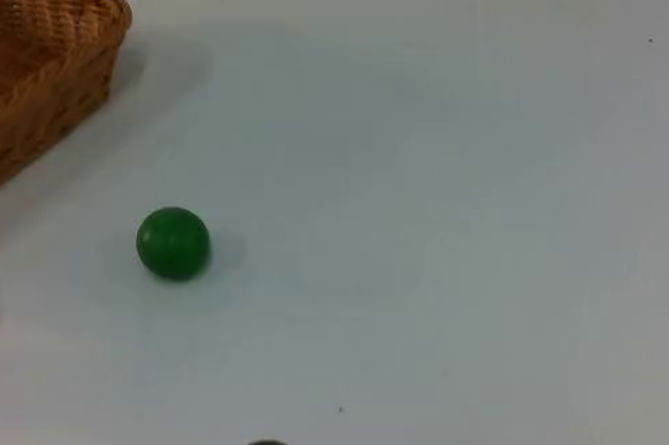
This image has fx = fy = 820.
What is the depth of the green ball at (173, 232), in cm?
49.2
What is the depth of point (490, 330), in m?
0.482
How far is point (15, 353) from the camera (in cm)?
48.6
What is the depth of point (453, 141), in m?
0.587
